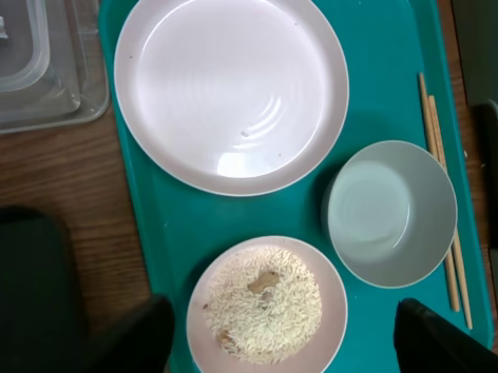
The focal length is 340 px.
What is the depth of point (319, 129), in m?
0.30
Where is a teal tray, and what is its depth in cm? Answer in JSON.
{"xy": [194, 222], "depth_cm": 28.0}
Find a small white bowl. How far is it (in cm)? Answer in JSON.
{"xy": [388, 204], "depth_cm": 32.4}
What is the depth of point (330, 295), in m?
0.28
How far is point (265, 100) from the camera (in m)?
0.29
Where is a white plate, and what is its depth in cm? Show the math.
Pixel: (232, 73)
Opposite edges: (117, 97), (347, 97)
Size in the image = 347 − 117 = 230 px
Actual size ≈ 18.3 cm
Depth = focal length × actual size / size in the image = 340 × 18.3 / 230 = 27.1 cm
